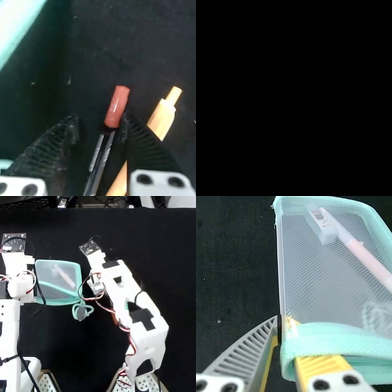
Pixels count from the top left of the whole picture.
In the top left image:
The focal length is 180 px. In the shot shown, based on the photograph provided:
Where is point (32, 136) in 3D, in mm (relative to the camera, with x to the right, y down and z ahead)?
(-46, 27, 129)

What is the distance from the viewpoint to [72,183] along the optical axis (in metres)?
0.14

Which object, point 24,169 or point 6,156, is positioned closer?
point 24,169

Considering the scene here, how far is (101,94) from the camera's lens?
0.12 m

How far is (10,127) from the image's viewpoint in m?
0.13

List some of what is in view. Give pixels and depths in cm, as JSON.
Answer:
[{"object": "cloth", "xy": [150, 48], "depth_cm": 11.7}, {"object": "red-capped pen", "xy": [117, 105], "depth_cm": 12.3}]

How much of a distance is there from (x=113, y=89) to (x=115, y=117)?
1.9 cm

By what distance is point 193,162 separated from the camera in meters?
0.14

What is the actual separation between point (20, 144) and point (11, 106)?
0.093ft

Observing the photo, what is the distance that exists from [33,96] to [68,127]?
0.03 m

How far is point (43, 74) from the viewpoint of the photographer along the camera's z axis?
0.12 metres

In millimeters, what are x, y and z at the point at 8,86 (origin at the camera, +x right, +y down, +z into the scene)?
(-58, -8, 119)

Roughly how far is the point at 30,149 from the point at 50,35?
0.220 feet

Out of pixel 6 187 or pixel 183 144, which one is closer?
pixel 6 187

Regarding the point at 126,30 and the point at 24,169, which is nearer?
the point at 24,169

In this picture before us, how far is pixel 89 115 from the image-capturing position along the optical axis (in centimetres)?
12.7

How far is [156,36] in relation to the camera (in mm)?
115

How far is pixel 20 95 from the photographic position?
121 mm
